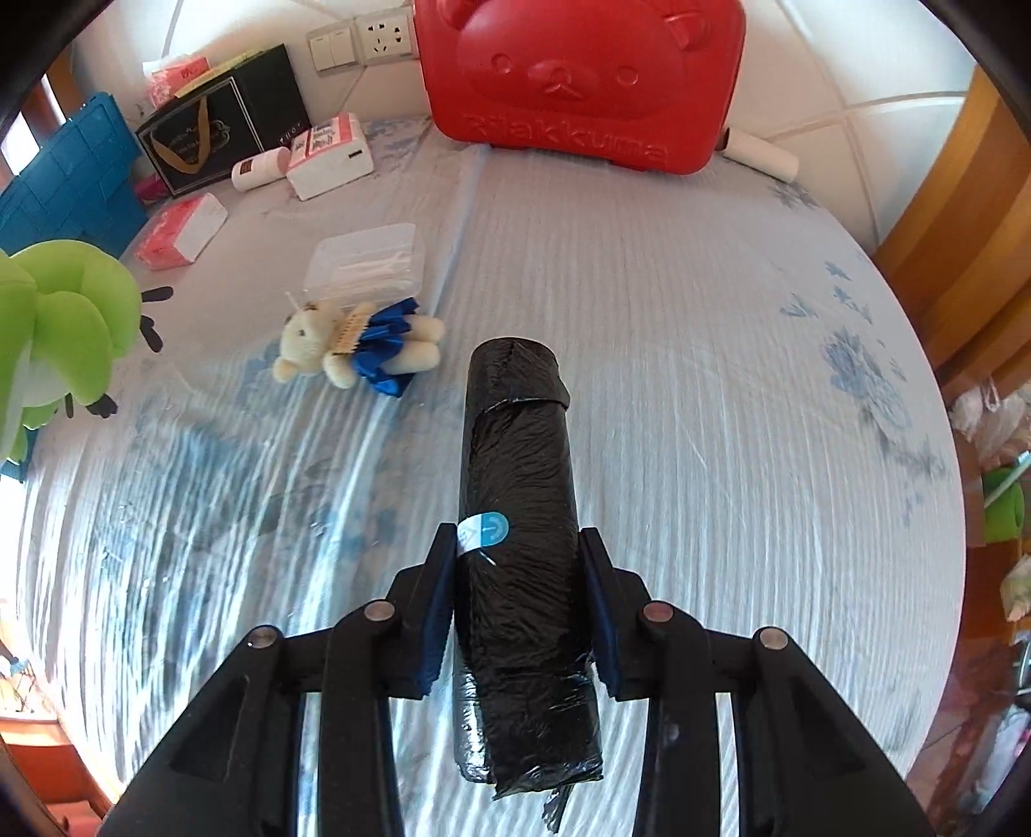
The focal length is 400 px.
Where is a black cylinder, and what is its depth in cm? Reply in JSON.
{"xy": [524, 687], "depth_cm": 8.2}
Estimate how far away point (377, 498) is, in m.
0.212
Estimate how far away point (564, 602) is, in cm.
9.5
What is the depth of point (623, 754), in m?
0.155
